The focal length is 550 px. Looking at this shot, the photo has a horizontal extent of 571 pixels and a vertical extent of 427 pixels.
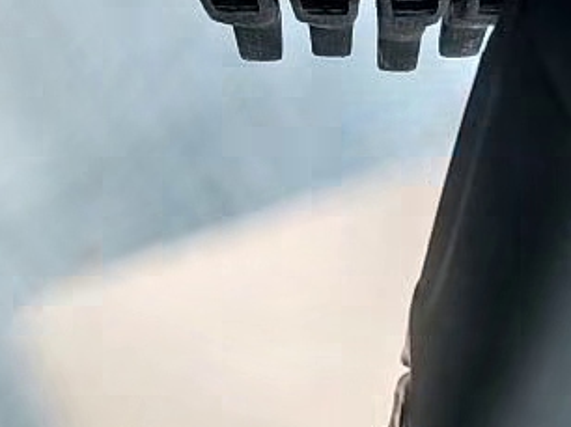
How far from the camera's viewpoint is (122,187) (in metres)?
0.702

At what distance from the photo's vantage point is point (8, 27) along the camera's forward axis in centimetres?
65.1

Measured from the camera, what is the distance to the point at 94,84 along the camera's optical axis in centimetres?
69.8

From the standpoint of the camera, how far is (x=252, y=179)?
2.680 ft

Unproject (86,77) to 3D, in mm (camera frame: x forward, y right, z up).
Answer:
(695, -234, 165)

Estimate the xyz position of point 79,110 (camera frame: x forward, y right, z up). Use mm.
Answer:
(683, -237, 123)

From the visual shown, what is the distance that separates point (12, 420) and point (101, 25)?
1.467 feet

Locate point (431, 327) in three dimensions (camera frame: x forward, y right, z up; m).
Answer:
(0.061, 0.016, -0.012)

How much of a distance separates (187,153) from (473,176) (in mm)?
727

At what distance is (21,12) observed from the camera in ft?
2.169

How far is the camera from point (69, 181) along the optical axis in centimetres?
66.8

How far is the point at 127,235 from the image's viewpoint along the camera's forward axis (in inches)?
27.50

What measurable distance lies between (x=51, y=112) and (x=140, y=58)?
0.135 metres

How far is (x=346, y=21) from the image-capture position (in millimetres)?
135

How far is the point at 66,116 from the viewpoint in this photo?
67.3cm
